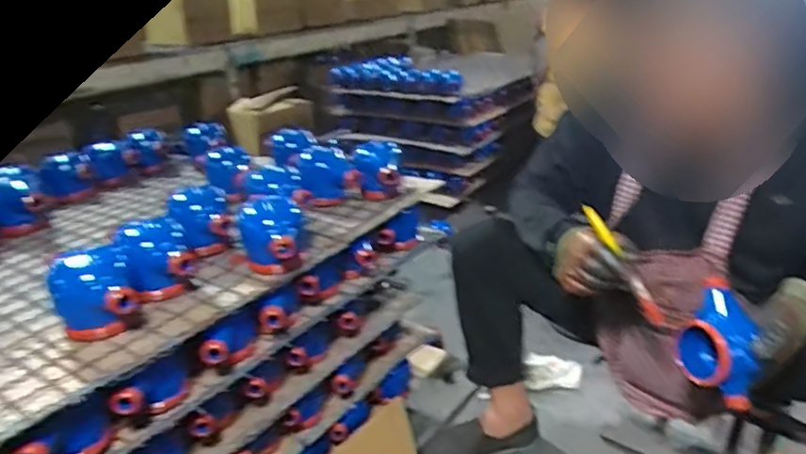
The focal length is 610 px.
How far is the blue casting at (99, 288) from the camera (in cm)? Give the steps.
Edge pixels: (73, 251), (112, 336)
Real span ≈ 9.8 cm
Apparent span = √((112 − 73)² + (336 − 251)²) = 94 px
Distance from the camera = focal length × real span / apparent span = 610 × 9.8 / 94 = 63.6 cm
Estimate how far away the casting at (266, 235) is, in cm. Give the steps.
Edge pixels: (270, 195), (270, 274)
Real span ≈ 10.3 cm
Apparent span = 274 − 195 = 79 px
Distance from the camera = focal length × real span / apparent span = 610 × 10.3 / 79 = 79.5 cm
